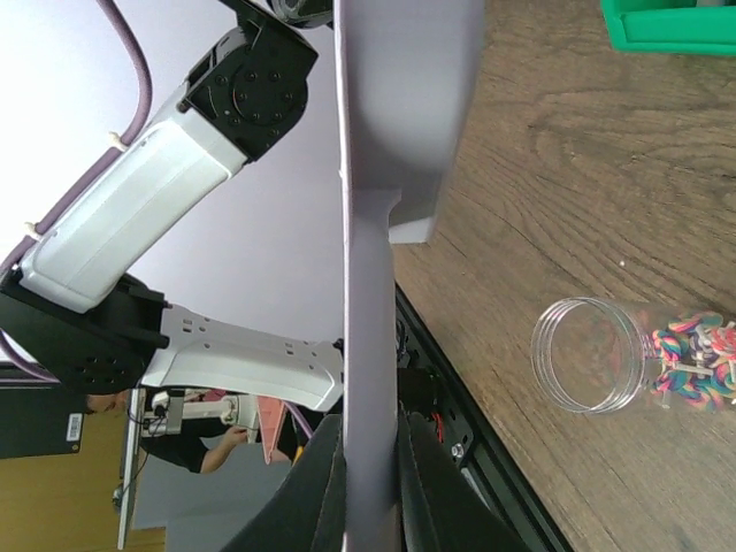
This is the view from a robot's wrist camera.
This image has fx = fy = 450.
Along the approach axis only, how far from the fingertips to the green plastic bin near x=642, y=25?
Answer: Approx. 11.3 in.
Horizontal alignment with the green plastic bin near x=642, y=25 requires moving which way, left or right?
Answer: From what I can see, right.
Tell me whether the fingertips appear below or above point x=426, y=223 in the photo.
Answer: In the photo, the fingertips are below point x=426, y=223.
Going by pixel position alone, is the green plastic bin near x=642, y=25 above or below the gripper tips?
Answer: The green plastic bin near x=642, y=25 appears above the gripper tips in the image.
